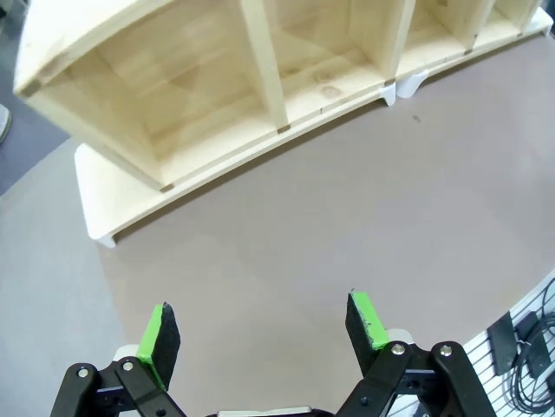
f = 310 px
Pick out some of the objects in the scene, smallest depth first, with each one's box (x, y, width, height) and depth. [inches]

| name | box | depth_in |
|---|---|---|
| wooden cubby shelf | [14, 0, 538, 241] | 18.7 |
| white slatted rack | [388, 270, 167, 147] | 19.6 |

